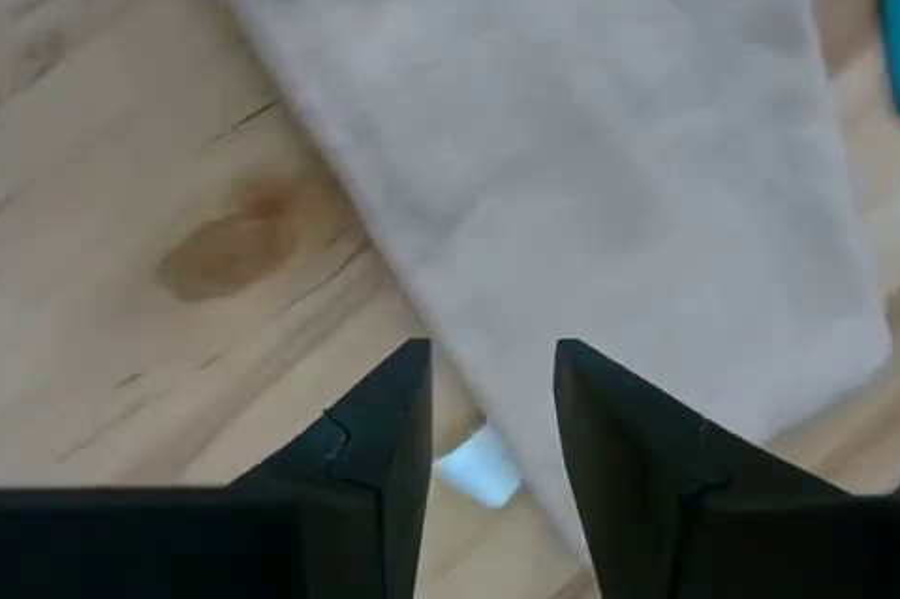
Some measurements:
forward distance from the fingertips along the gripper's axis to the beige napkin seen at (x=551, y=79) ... 5.5 centimeters.
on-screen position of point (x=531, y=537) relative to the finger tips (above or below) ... Below.
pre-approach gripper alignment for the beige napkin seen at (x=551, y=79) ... Right: 1.5 centimeters, then up: 4.8 centimeters.
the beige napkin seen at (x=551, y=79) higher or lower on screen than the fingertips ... Higher.
